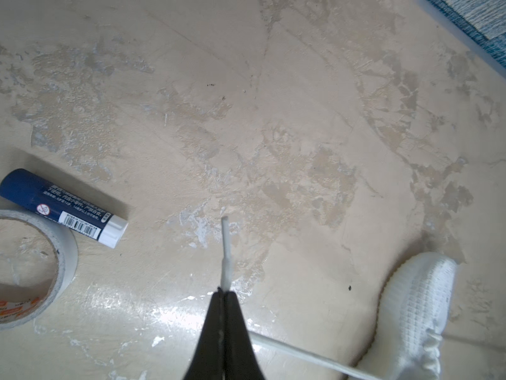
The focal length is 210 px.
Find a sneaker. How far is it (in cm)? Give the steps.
Position in the image: (402, 355)
Edge pixels: (378, 311), (446, 322)
Span in the image = sqrt((446 - 378)^2 + (322 - 311)^2) = 69 px
Physical span: about 8.5 cm
Depth = focal length * physical span / span in the image = 210 * 8.5 / 69 = 25.9 cm
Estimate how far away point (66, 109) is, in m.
0.193
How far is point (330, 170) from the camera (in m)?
0.260
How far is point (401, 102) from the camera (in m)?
0.282
